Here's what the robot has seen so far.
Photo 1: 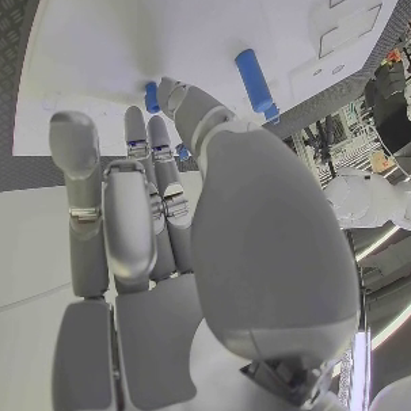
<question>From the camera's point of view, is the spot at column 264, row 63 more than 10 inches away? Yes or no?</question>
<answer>No.</answer>
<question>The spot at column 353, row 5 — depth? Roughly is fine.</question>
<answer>3 inches.</answer>
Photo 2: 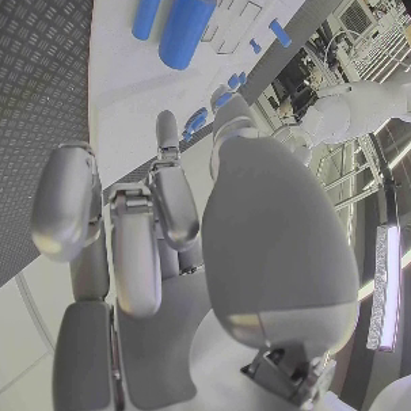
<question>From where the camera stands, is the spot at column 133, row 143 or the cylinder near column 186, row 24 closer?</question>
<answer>The cylinder near column 186, row 24.</answer>
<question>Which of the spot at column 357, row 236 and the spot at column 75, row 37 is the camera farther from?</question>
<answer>The spot at column 357, row 236.</answer>
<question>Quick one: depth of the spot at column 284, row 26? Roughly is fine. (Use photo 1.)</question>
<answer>4 inches.</answer>
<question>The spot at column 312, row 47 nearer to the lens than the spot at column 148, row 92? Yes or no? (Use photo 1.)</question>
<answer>No.</answer>
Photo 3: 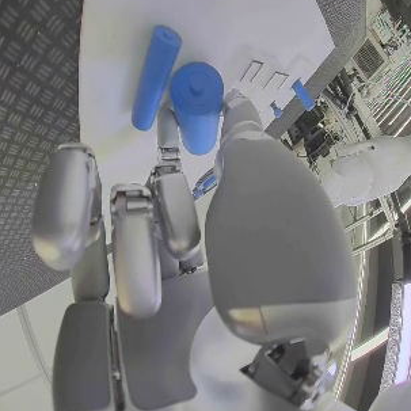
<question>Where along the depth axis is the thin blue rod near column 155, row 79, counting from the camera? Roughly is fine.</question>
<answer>3 inches.</answer>
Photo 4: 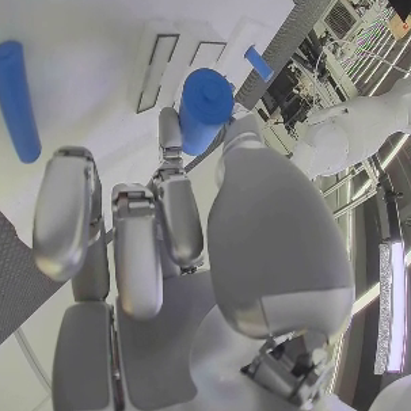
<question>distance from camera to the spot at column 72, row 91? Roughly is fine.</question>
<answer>3 inches.</answer>
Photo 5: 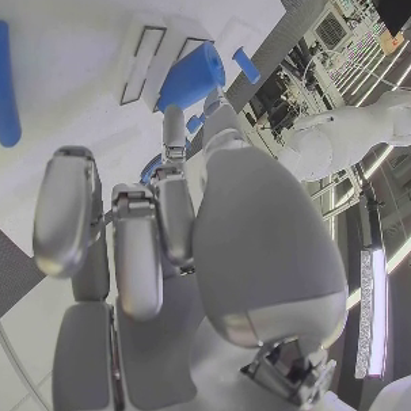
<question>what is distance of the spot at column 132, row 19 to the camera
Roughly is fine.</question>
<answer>3 inches.</answer>
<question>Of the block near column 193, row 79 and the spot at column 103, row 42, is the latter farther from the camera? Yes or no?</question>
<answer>No.</answer>
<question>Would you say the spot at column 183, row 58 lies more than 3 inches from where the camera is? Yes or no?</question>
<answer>Yes.</answer>
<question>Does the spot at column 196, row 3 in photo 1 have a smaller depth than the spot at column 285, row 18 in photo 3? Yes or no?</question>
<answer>Yes.</answer>
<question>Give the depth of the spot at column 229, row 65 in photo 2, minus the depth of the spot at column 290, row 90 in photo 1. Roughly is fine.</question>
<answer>2 inches.</answer>
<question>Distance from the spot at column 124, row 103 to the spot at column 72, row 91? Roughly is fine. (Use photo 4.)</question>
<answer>2 inches.</answer>
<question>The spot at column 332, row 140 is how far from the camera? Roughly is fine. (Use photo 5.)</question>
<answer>12 inches.</answer>
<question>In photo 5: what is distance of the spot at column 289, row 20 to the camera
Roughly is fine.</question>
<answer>10 inches.</answer>
